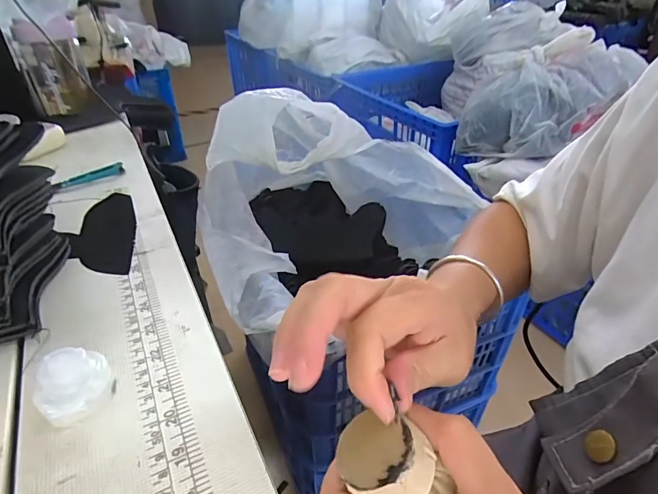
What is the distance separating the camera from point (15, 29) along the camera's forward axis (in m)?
0.57

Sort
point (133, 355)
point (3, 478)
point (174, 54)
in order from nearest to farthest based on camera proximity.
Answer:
point (3, 478)
point (133, 355)
point (174, 54)

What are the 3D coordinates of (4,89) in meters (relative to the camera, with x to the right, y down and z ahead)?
(-0.519, -0.251, 0.650)

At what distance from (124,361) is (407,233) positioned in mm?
652

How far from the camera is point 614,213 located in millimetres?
250

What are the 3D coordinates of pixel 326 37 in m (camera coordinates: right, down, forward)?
(-0.012, -1.099, 2.159)

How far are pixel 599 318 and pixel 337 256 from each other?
53.4 cm

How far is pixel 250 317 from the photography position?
1.831ft

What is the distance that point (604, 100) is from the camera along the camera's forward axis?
995 millimetres

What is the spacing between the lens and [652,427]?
0.18m

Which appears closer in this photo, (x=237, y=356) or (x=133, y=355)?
(x=133, y=355)

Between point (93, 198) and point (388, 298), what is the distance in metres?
0.38

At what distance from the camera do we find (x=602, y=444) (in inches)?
7.96

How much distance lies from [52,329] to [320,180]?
2.556 feet

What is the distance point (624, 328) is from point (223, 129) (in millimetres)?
568

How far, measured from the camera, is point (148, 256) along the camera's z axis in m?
0.35

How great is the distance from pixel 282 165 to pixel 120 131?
256 millimetres

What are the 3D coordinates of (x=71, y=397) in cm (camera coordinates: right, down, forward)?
(-14.2, 8.3, 22.2)

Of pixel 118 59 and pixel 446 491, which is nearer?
pixel 446 491

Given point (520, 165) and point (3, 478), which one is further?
point (520, 165)

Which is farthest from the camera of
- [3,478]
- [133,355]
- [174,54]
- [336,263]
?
[174,54]

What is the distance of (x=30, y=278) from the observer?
292mm

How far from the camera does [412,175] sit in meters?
0.81
